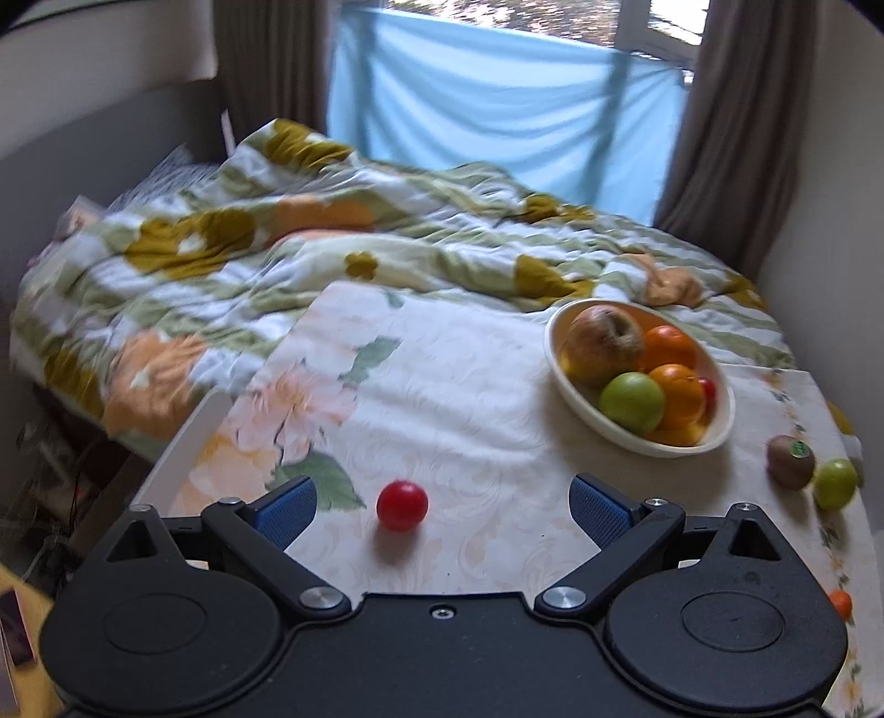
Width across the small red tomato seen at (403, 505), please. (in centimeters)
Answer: 3.1 cm.
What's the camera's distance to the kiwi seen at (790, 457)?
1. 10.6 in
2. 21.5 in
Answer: 1
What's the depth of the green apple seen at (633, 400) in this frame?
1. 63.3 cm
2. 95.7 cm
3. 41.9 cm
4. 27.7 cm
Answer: 4
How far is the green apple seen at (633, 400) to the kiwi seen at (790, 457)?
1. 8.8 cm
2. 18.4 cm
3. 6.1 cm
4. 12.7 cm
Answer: 2
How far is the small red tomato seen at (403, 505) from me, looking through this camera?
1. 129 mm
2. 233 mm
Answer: 2
